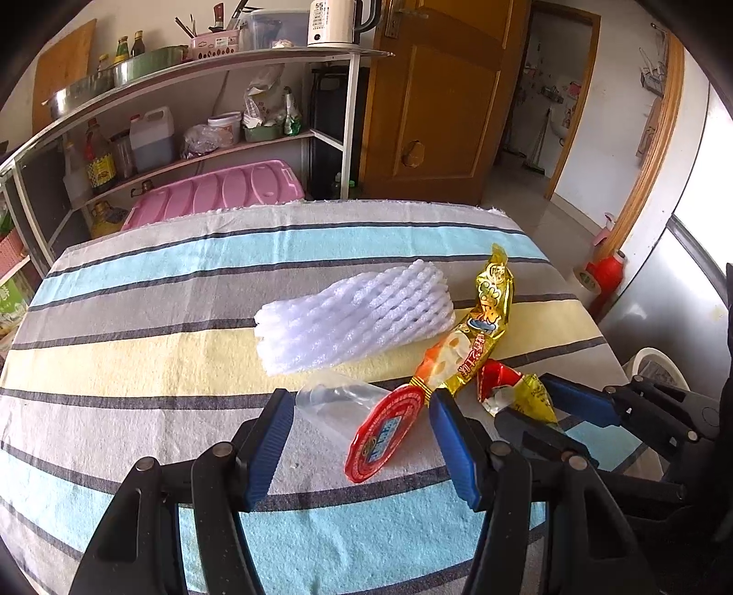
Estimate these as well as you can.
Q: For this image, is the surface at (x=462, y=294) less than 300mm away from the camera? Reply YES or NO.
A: YES.
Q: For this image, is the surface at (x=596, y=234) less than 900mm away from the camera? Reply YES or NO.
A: NO.
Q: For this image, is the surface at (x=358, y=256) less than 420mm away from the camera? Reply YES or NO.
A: YES.
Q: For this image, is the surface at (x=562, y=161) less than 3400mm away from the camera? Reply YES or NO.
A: YES.
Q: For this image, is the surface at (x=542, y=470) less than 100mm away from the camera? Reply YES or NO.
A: YES.
